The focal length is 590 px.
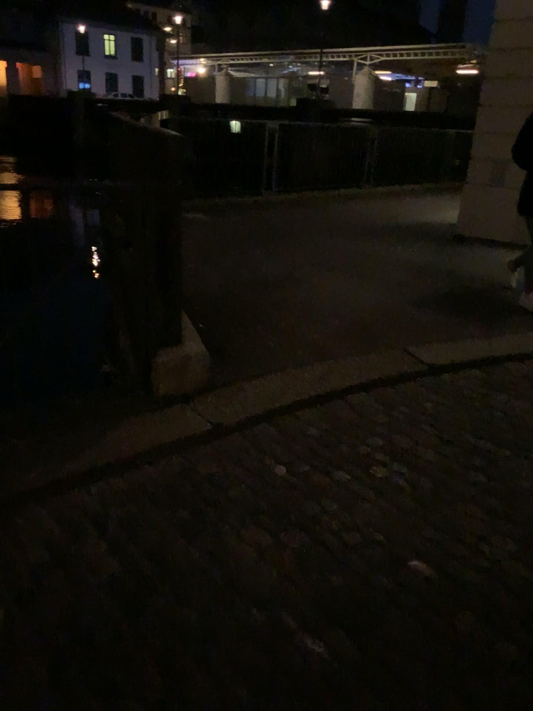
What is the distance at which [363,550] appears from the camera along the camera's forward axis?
1952 mm

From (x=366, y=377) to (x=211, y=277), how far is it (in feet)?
6.23

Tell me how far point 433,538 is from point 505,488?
468mm

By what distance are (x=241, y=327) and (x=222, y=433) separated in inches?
46.9

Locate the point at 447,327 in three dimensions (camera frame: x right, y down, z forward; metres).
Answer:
(1.23, -0.14, 3.96)

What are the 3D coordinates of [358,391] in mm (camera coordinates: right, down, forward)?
(492, 233, 3107)

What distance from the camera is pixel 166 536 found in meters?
2.00

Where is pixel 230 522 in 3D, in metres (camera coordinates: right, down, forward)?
(-0.12, 0.62, 2.09)

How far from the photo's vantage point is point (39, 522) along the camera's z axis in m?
2.06

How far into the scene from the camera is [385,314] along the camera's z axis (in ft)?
13.7

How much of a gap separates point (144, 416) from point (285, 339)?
121 cm

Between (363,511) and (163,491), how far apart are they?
762 mm

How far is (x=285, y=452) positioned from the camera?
2549 millimetres

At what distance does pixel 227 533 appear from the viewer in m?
2.03

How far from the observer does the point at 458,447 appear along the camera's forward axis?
2586 millimetres

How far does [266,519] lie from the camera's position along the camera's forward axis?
211 centimetres

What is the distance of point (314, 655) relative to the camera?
1.54 m
